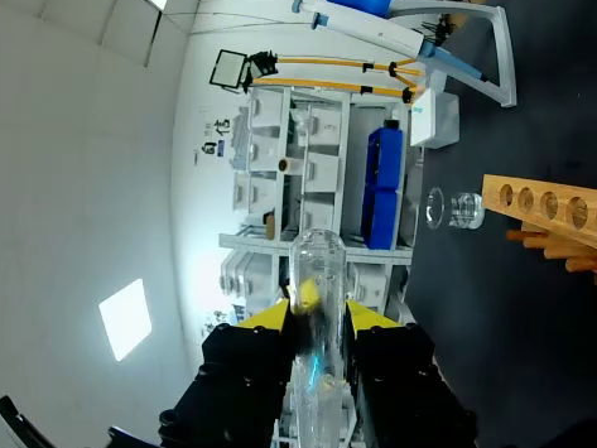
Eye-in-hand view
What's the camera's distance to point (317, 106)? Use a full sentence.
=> The camera is separated from point (317, 106) by 2.07 meters.
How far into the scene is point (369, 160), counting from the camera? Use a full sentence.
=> In this image, the depth of point (369, 160) is roughly 2.20 meters.
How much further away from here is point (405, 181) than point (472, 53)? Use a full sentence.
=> The front-to-back separation from point (472, 53) back to point (405, 181) is 1.67 meters.
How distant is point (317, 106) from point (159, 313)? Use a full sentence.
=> Between point (159, 313) and point (317, 106), the distance is 2.61 meters.
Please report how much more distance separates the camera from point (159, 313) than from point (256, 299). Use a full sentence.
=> Point (159, 313) is more remote from the camera than point (256, 299) by 0.39 meters.
